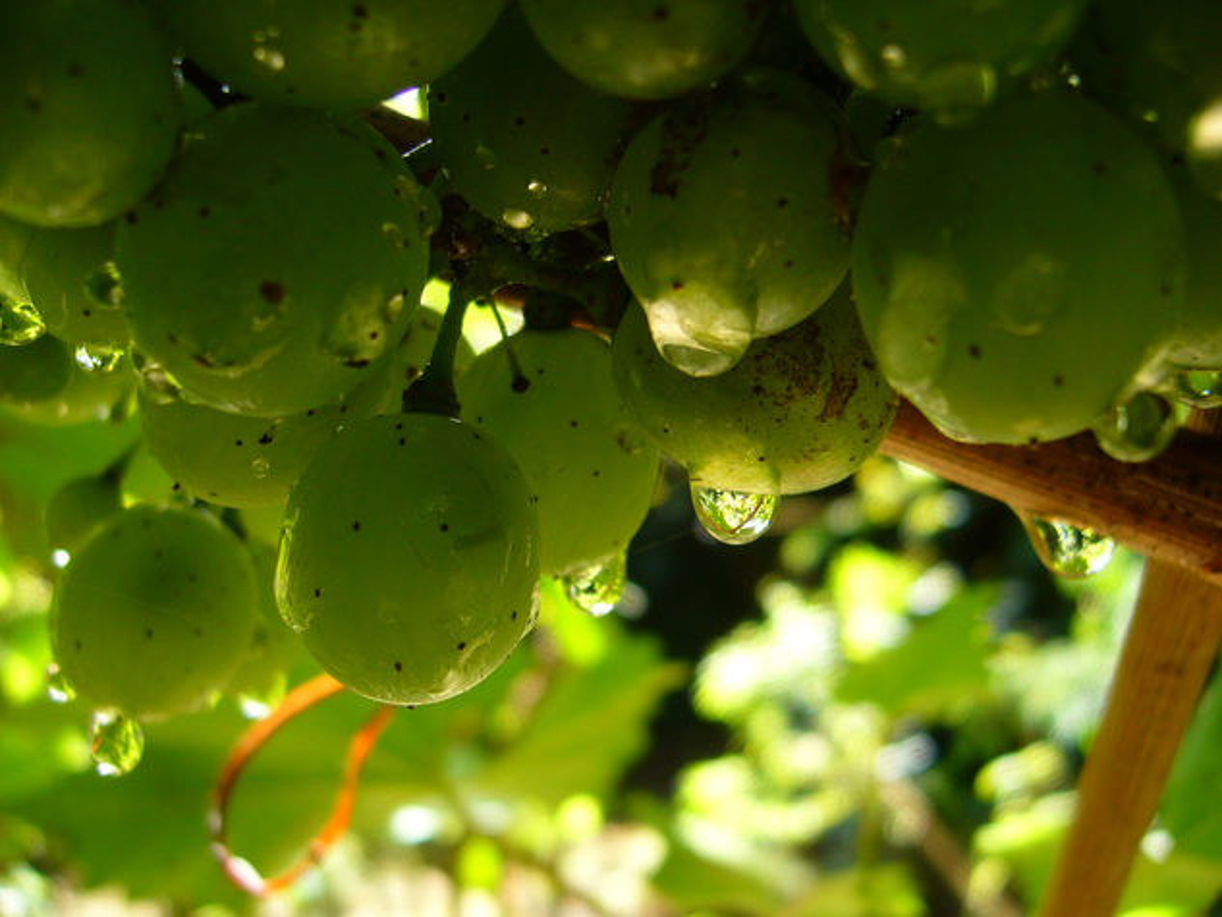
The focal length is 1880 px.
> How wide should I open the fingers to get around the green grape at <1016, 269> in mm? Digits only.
15
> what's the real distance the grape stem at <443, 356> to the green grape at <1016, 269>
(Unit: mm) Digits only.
33
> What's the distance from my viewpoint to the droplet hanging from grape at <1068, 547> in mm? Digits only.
104
